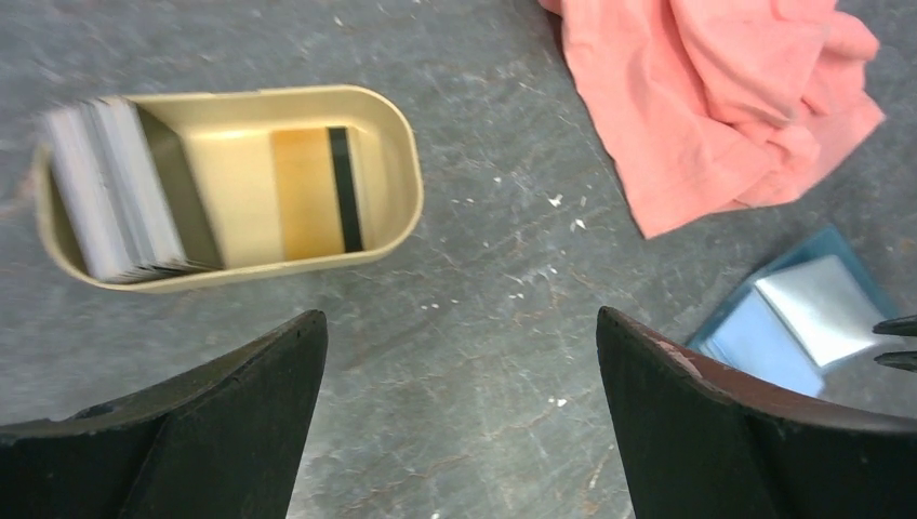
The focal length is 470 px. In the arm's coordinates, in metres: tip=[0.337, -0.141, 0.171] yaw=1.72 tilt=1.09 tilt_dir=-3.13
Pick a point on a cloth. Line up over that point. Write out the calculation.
Cloth: pixel (720, 81)
Spot straight below the gripper: (400, 335)
Gap right in the image ≈ 0.227 m
Gap up in the image ≈ 0.183 m
Image right, in the arm's axes = (cos(yaw), sin(yaw)) = (cos(1.72), sin(1.72)) = (-0.149, 0.989)
Image up, in the arm's axes = (-sin(yaw), cos(yaw)) = (-0.989, -0.149)
Move = gap right × image right + gap up × image up = 0.227 × (-0.149, 0.989) + 0.183 × (-0.989, -0.149) = (-0.215, 0.197) m
Target = tip + move = (0.337, -0.141) + (-0.215, 0.197) = (0.122, 0.056) m
Length of the move = √((-0.215)² + 0.197²) = 0.292 m
Lined up before moving (within 0.02 m)? 0.292 ≥ 0.02, so no
